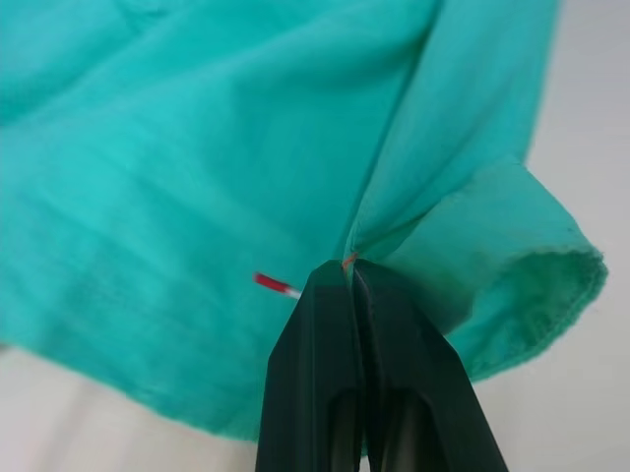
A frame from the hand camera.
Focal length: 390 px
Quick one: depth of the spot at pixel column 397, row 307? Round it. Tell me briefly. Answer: Depth: 7 centimeters.
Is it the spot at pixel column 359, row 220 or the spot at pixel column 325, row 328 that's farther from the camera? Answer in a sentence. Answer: I'd go with the spot at pixel column 359, row 220.
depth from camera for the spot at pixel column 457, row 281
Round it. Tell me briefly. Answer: 8 centimeters.
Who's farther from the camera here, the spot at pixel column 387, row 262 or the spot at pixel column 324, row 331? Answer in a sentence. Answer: The spot at pixel column 387, row 262 is farther.
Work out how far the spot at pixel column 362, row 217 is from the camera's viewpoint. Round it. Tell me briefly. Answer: Estimated at 10 centimeters.
